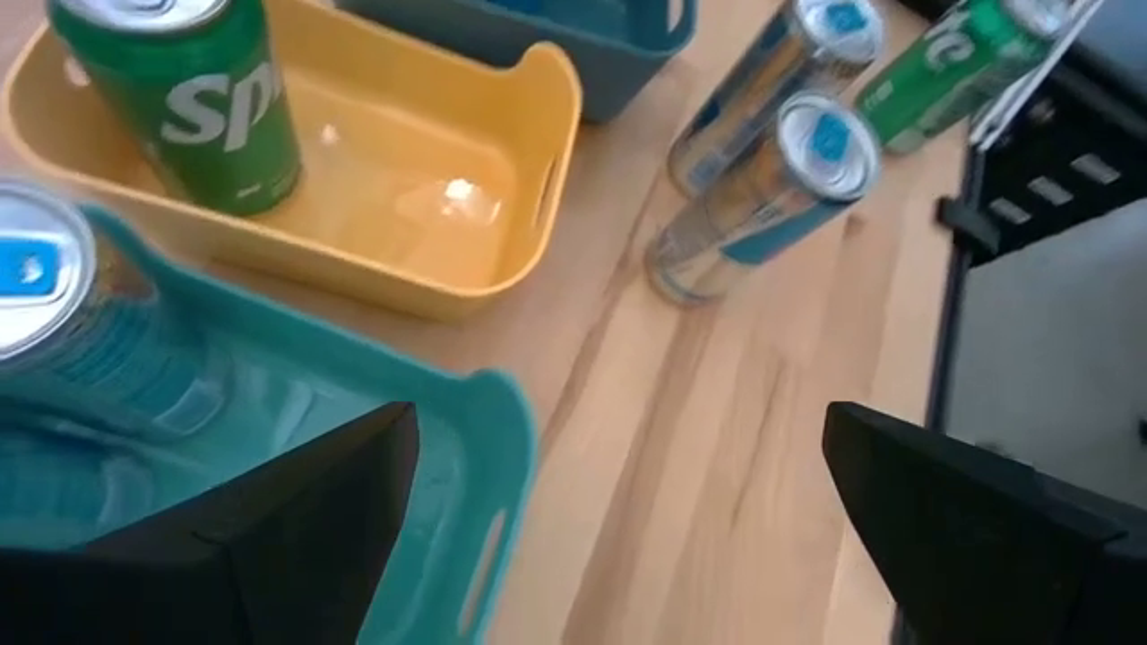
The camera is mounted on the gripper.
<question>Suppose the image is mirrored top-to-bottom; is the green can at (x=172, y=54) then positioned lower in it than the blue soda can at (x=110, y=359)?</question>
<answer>Yes</answer>
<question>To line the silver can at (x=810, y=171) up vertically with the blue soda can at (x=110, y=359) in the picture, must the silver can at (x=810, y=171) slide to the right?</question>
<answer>No</answer>
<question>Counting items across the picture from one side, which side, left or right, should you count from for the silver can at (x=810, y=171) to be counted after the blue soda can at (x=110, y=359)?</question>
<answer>Left</answer>
